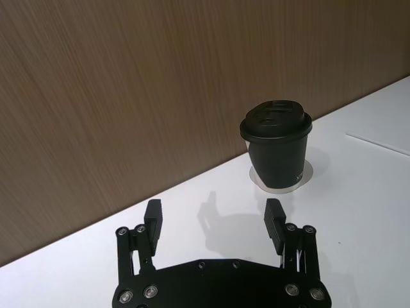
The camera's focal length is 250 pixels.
**Question:** I need the actual distance from the cup at x=277, y=144 to pixel x=176, y=174, not the on-screen one.
Options: 0.465 m | 0.293 m | 0.184 m | 0.739 m
**Answer:** 0.184 m

**Question:** Estimate depth: the cup at x=277, y=144.
Options: 0.692 m | 0.293 m | 0.450 m | 0.191 m
**Answer:** 0.293 m

**Question:** Give the depth of pixel x=117, y=66 relative to the camera.
Options: 0.195 m | 0.316 m | 0.512 m | 0.828 m
**Answer:** 0.316 m

**Question:** Camera distance of pixel x=176, y=174?
Options: 0.257 m | 0.159 m | 0.416 m
**Answer:** 0.416 m

